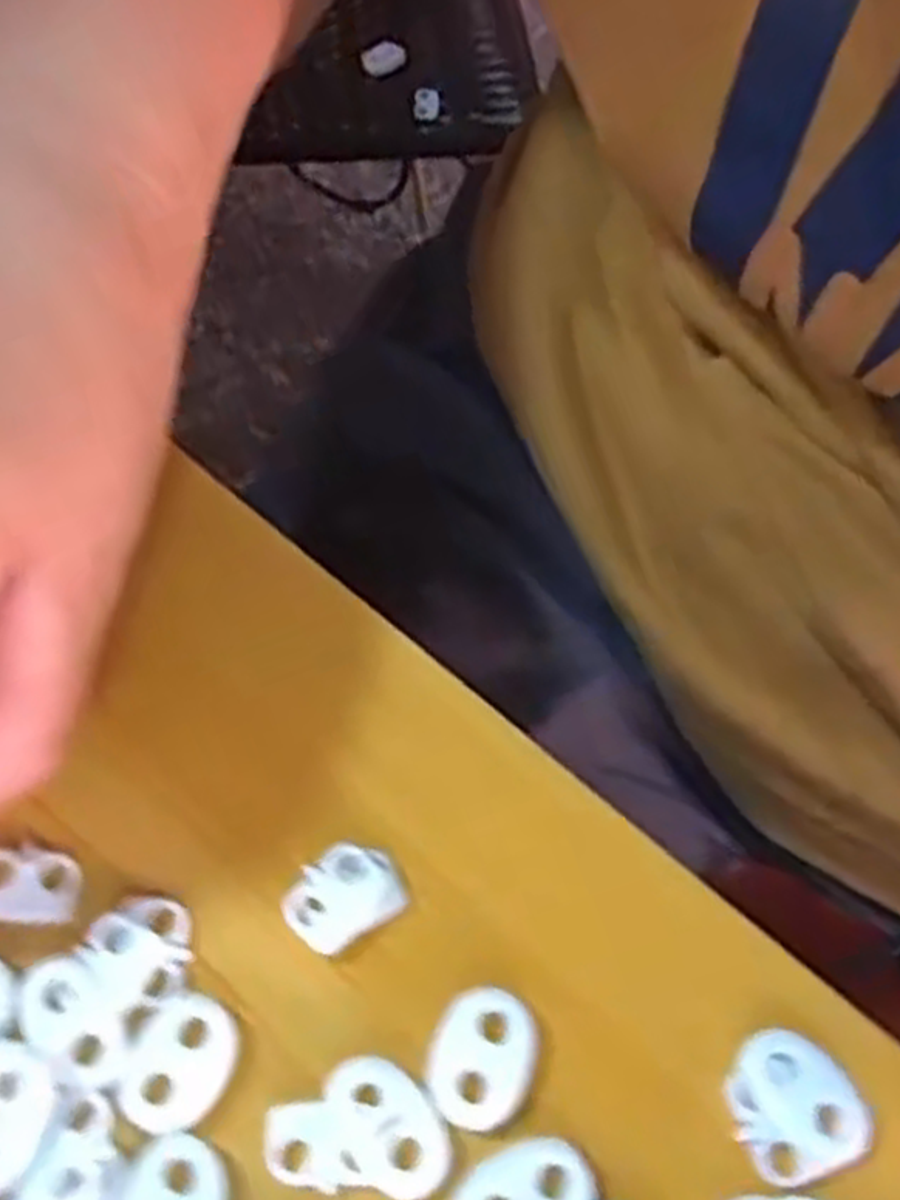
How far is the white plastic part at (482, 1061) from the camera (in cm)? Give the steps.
Edge pixels: (482, 987), (482, 1134)
Physical span ≈ 2.4 cm
Span in the image = 1134 − 987 = 147 px
Focal length ≈ 1100 px
Depth = focal length × physical span ÷ span in the image = 1100 × 2.4 ÷ 147 = 18.0 cm
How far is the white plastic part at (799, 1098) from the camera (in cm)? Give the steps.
Edge pixels: (752, 1036), (837, 1174)
Physical span ≈ 2.6 cm
Span in the image = √((837 − 752)² + (1174 − 1036)²) = 162 px
Depth = focal length × physical span ÷ span in the image = 1100 × 2.6 ÷ 162 = 17.7 cm
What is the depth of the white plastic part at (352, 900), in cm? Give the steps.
Edge pixels: (292, 931), (392, 862)
Physical span ≈ 2.1 cm
Span in the image = √((392 − 292)² + (931 − 862)²) = 121 px
Depth = focal length × physical span ÷ span in the image = 1100 × 2.1 ÷ 121 = 19.1 cm
